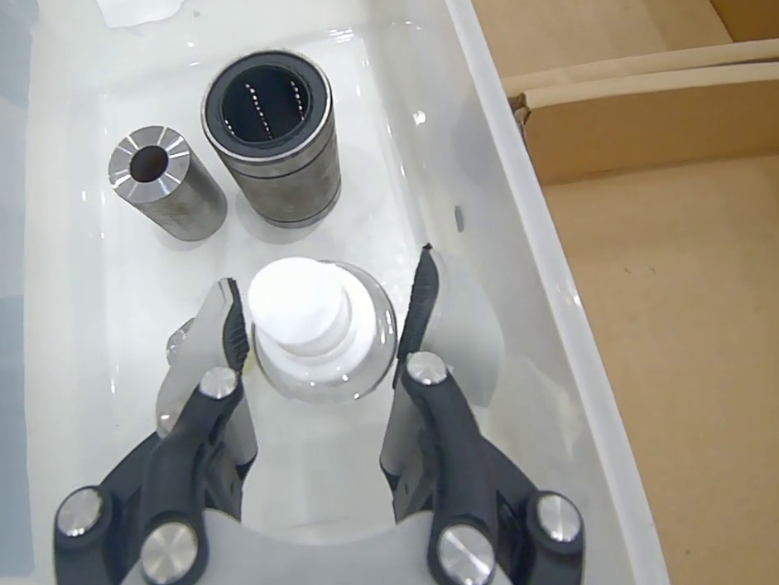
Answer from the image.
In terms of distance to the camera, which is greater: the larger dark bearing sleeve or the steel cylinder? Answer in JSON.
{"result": "steel cylinder"}

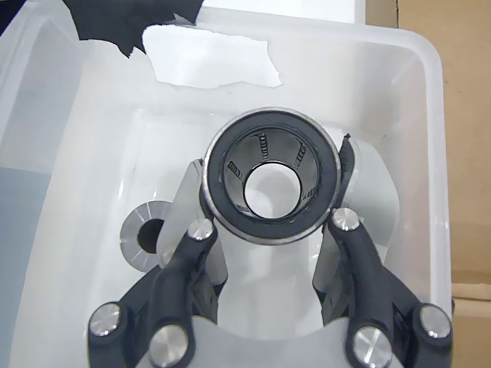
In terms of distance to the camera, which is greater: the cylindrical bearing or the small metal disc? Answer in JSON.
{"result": "small metal disc"}

